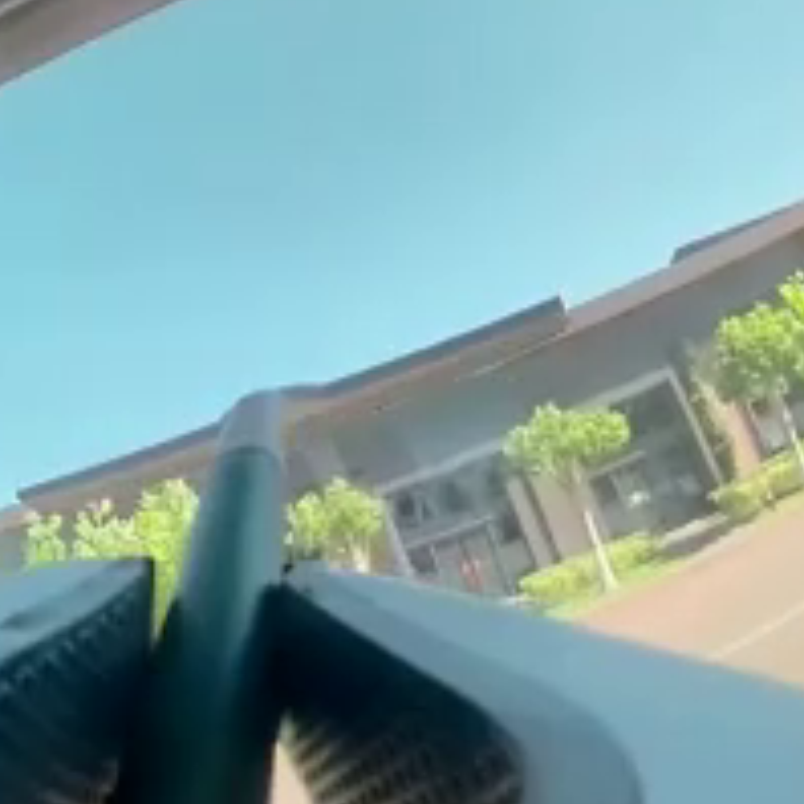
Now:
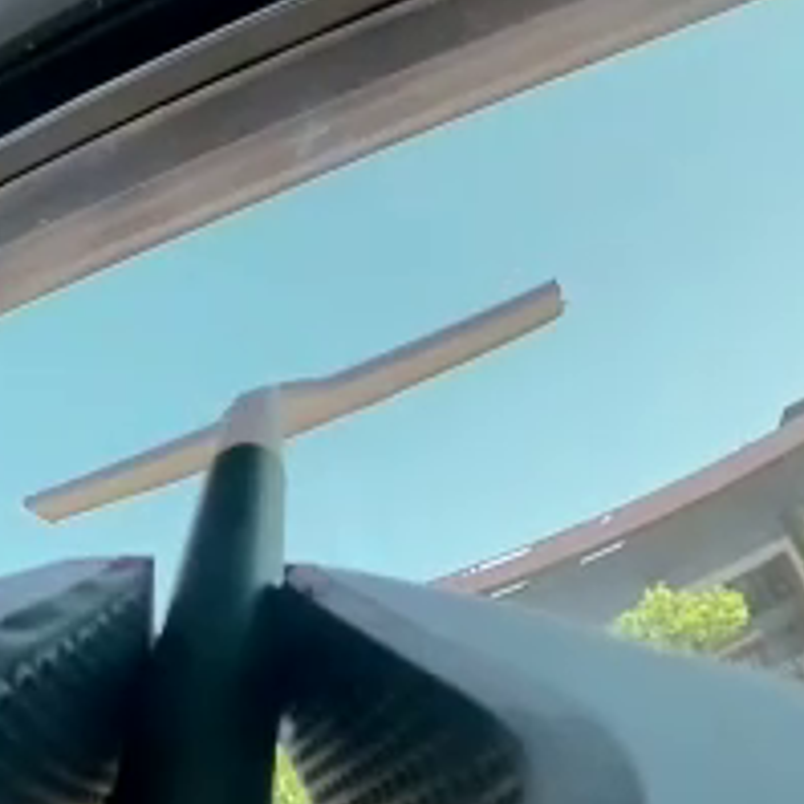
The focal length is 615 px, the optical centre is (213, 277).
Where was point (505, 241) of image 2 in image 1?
[191, 0]
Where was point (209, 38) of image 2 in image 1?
out of view
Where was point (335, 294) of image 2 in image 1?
[72, 46]
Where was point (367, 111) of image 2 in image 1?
out of view
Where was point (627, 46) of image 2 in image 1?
out of view
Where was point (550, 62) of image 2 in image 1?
out of view
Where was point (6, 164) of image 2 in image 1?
out of view
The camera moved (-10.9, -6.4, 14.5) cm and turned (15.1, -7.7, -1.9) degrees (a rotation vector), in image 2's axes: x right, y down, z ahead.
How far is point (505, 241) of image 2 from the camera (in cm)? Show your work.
Match in image 1: (191, 0)
Lens distortion: too large to triangulate
Estimated depth ≈ 31.5 cm
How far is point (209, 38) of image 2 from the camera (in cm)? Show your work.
Match in image 1: out of view, so can't triangulate
Estimated depth ≈ 36.3 cm
